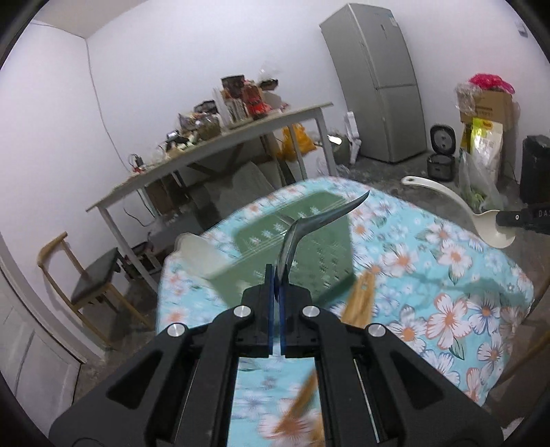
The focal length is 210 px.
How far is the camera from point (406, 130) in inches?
64.86

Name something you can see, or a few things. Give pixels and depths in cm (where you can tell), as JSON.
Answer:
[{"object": "ladle", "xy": [488, 228]}, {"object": "grey refrigerator", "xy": [378, 82], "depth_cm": 139.1}, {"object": "green utensil basket", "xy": [309, 248], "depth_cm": 23.9}, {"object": "long grey side table", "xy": [213, 151], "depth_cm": 78.9}, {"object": "floral tablecloth", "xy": [447, 275], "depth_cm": 22.8}, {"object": "metal spoon", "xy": [311, 225]}]

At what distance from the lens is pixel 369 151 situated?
201.3 cm

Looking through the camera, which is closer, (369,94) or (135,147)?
(369,94)

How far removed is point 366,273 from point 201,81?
2.14 meters

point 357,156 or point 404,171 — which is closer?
point 404,171

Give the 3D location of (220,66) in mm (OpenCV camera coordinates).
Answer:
(-541, -1487, 1616)

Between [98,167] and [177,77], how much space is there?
3.733 feet

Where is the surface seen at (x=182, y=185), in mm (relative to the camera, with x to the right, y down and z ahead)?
(-900, -322, 1868)

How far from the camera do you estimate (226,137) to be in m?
0.76

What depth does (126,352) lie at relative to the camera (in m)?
0.79

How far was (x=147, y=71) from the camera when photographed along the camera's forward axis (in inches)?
56.66

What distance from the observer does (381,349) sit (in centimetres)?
5.5

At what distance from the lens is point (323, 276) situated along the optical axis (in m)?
0.27

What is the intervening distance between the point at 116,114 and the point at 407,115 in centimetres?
296.7

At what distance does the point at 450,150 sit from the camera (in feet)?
3.98

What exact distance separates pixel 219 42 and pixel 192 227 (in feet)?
6.06

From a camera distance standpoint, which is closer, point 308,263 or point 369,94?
point 308,263
